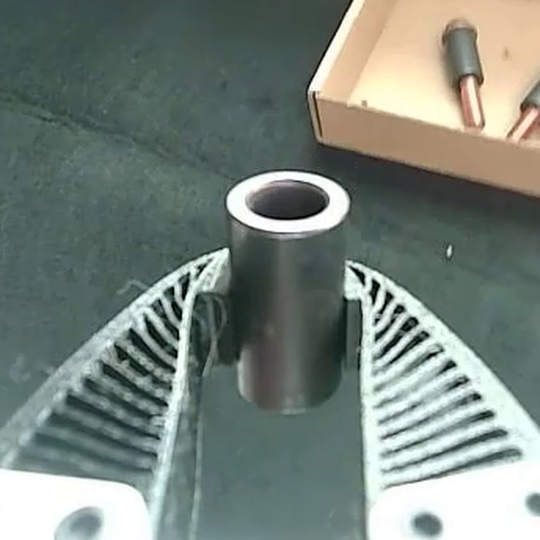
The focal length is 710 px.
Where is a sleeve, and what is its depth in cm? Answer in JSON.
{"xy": [288, 288], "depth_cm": 11.4}
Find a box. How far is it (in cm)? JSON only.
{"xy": [352, 85], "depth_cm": 39.7}
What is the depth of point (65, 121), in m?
0.423
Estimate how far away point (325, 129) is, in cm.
37.7
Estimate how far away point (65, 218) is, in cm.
37.8
